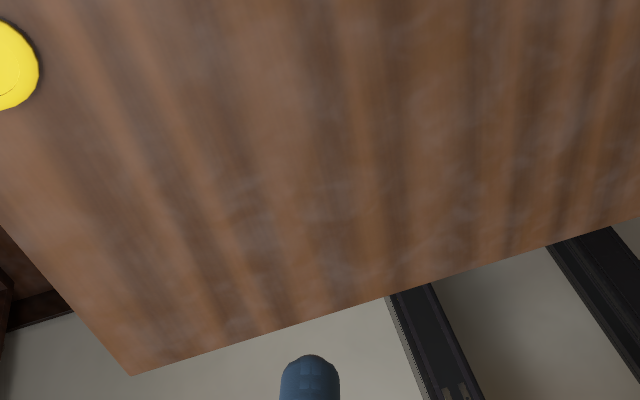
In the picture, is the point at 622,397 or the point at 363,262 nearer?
the point at 363,262

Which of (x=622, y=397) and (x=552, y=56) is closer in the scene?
(x=552, y=56)

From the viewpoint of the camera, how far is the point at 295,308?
19.62 inches

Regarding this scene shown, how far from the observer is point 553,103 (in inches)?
16.17

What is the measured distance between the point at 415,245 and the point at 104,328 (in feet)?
0.821

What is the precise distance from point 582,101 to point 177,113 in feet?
0.898

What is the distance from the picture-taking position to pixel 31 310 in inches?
60.04

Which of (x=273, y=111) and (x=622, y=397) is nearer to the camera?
(x=273, y=111)

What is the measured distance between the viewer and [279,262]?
1.495 feet

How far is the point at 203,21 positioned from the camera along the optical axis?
1.035 feet

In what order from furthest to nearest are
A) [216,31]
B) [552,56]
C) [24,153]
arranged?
1. [552,56]
2. [24,153]
3. [216,31]

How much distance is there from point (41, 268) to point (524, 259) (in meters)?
1.157

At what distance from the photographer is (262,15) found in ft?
1.052

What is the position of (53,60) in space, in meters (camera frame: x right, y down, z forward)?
(-0.138, -0.072, 0.311)

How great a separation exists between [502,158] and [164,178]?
9.37 inches

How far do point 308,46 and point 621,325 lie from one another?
892 mm

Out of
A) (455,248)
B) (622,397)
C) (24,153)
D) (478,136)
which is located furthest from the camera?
(622,397)

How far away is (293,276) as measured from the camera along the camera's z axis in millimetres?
470

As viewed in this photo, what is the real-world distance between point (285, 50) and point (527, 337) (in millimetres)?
1056

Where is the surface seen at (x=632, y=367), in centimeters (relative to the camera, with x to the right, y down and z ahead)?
(52.9, 28.4, 101.6)

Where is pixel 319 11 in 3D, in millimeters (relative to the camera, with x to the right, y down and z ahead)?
(0, -103, 326)

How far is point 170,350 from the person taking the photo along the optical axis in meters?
0.498

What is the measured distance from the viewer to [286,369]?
18.2 centimetres
